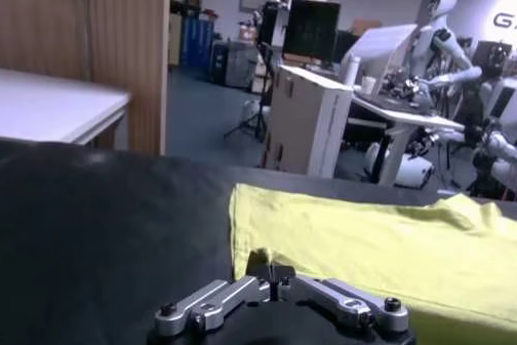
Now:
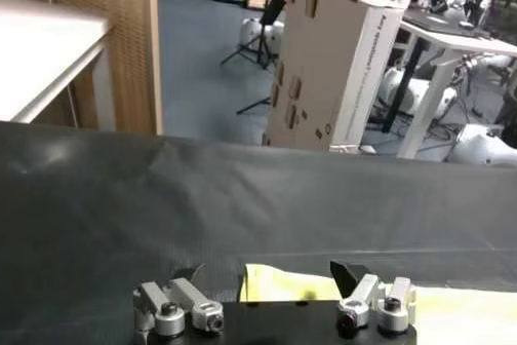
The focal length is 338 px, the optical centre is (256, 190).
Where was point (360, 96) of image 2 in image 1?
[325, 155]
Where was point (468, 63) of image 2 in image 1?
[431, 137]
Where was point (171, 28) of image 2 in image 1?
[182, 107]
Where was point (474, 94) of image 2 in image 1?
[453, 168]
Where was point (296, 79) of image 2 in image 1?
[279, 144]
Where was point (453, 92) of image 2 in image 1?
[429, 164]
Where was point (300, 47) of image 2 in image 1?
[281, 120]
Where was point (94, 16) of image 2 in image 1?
[119, 90]
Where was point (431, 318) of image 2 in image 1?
[295, 237]
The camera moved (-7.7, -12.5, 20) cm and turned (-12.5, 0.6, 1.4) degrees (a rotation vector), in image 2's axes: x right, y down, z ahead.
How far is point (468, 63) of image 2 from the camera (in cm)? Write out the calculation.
In image 1: (431, 137)
Lens distortion: small
With the camera's turn undone = (431, 137) rotated by (12.5, -0.6, -1.4) degrees = (435, 53)
Disparity in x = 435 − 468 = -33 px
Pixels from centre = 435 − 256 = 179 px
Depth = (focal length × move right − pixels from centre × move ahead) ÷ disparity = (338 × (-7.7) − 179 × 20) ÷ (-33) = (-2602.6 − 3580) ÷ (-33) = -6182.6 ÷ (-33) = 187.4 cm
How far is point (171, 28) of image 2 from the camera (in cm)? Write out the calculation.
In image 1: (182, 107)
Lens distortion: small
With the camera's turn undone = (182, 107) rotated by (12.5, -0.6, -1.4) degrees = (169, 25)
Disparity in y = 25 − 28 = -3 px, too small to triangulate
Estimated depth ≈ 375.2 cm
